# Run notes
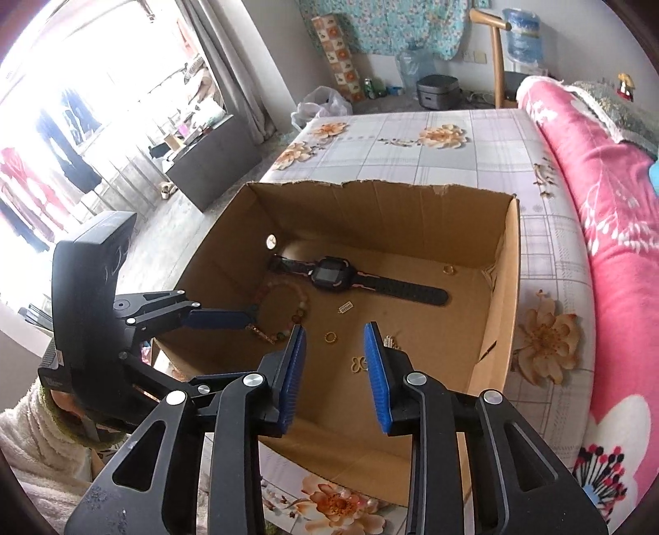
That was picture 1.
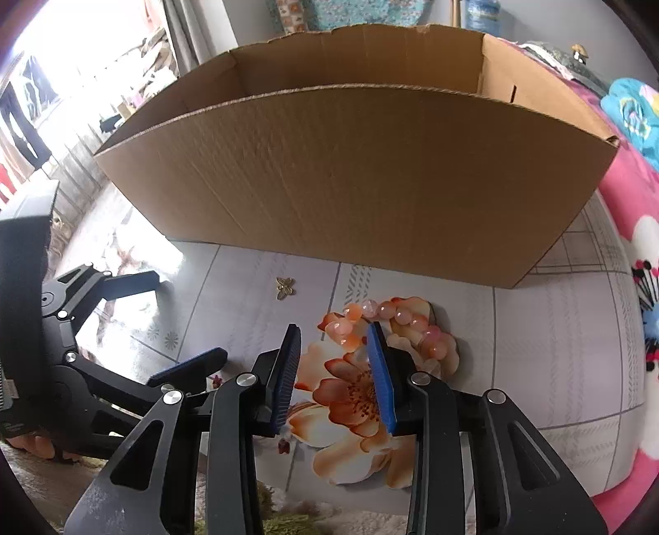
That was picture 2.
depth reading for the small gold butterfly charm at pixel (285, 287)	0.16 meters.
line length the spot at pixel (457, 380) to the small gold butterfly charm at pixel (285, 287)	0.12 meters.
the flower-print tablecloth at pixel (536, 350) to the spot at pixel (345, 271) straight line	0.13 meters.
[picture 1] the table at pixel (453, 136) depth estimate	0.40 meters.
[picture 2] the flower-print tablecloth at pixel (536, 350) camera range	0.11 meters.
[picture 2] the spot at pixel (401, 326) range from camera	0.13 meters.
